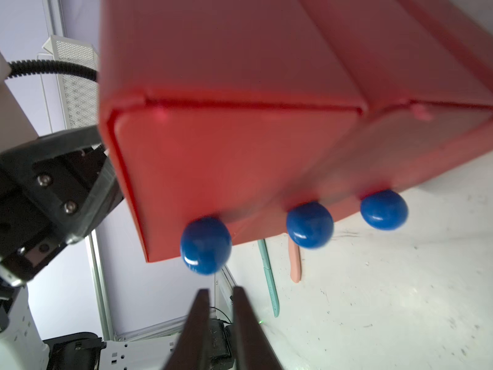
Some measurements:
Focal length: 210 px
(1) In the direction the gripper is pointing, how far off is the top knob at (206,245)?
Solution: around 24 mm
